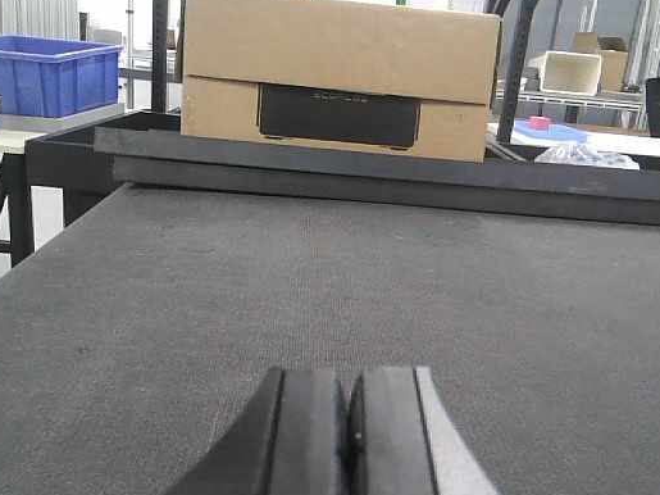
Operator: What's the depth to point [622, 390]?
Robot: 18.6 inches
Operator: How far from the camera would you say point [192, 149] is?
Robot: 35.6 inches
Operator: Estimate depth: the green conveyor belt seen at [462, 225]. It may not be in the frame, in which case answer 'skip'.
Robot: skip
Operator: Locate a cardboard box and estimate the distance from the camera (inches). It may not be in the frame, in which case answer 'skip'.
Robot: [332, 72], 35.7 inches
